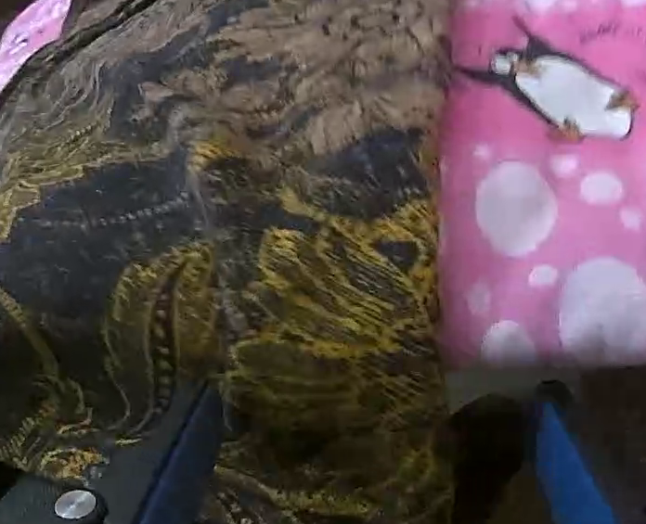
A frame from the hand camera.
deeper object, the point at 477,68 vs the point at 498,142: The point at 477,68
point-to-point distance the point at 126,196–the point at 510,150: 0.09 m
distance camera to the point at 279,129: 0.14 m
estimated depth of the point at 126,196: 0.14 m
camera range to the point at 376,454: 0.11 m
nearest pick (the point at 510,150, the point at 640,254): The point at 640,254
